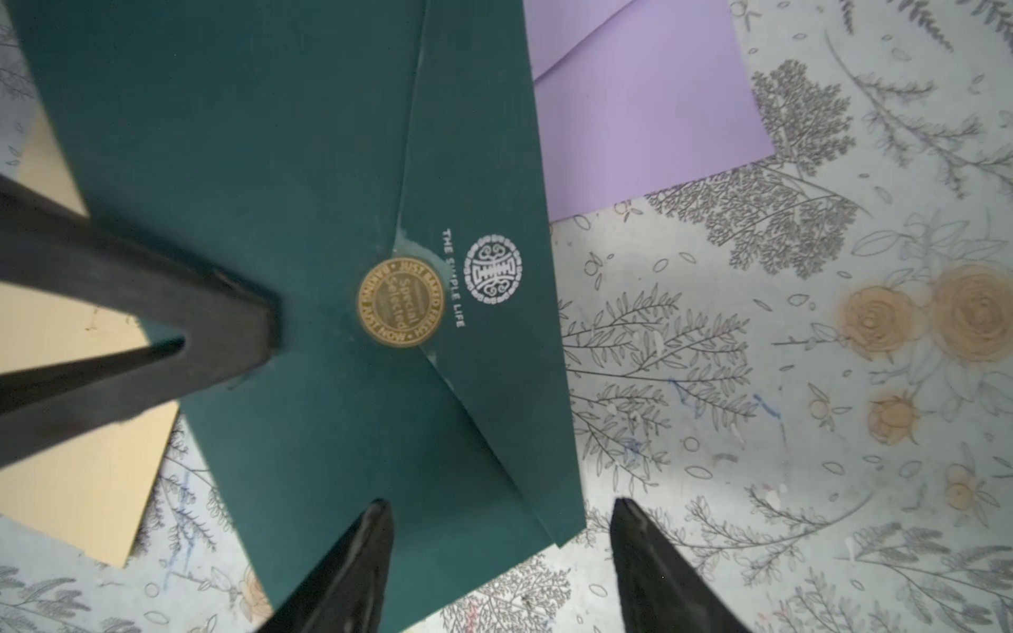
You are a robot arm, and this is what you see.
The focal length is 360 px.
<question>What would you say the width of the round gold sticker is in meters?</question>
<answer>0.024 m</answer>
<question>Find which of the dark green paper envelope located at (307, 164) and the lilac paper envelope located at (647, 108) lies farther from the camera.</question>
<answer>the lilac paper envelope</answer>
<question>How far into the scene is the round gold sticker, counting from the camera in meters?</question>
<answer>0.102 m</answer>
